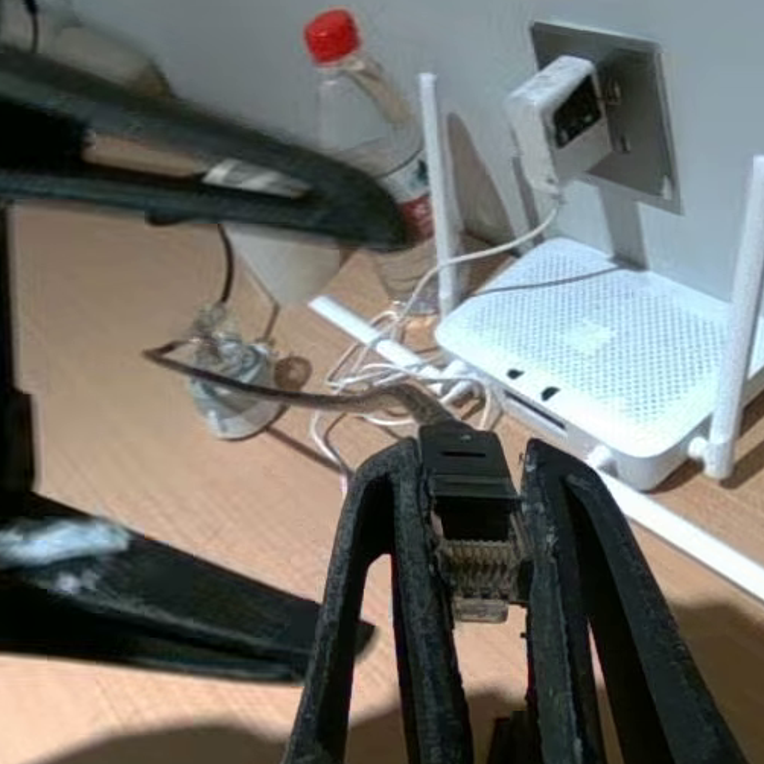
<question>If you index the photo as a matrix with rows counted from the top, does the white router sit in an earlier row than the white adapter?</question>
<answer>No.</answer>
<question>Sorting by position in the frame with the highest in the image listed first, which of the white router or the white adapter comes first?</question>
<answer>The white adapter.</answer>
